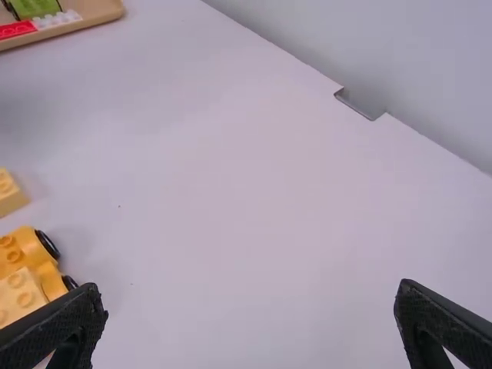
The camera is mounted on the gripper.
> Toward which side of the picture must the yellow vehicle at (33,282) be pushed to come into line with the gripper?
right
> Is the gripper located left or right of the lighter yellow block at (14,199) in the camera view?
right
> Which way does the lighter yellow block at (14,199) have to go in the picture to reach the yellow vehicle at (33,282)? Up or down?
down
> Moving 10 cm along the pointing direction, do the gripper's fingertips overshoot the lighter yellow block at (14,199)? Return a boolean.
False
